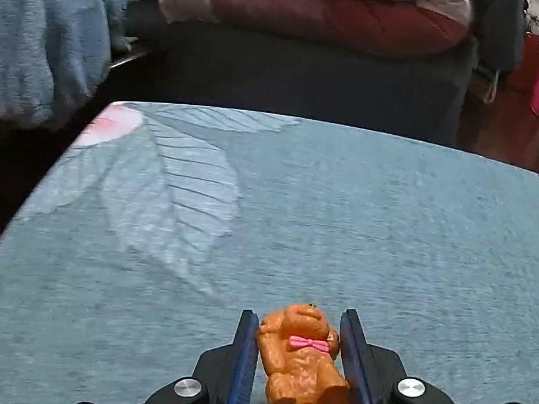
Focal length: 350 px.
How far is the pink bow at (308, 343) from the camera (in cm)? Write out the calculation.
Actual size ≈ 1.4 cm
Opposite edges: (288, 341), (329, 346)
Size in pixels = √((329 − 288)² + (346 − 341)²) = 41 px
Depth = focal length × actual size ÷ size in pixels = 350 × 1.4 ÷ 41 = 12.0 cm
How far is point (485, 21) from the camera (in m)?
0.40
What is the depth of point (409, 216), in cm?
23.0
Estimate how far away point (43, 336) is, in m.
0.14
